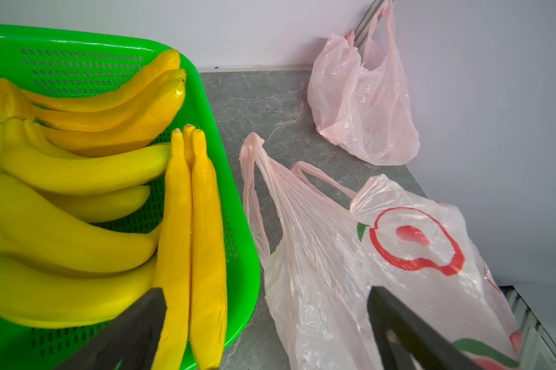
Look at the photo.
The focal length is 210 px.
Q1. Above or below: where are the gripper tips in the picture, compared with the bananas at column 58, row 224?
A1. below

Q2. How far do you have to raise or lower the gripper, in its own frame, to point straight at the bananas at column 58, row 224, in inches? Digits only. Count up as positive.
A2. -0.8

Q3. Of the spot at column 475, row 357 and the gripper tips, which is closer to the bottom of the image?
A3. the spot at column 475, row 357

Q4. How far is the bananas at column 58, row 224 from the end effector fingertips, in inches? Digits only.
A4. 7.5

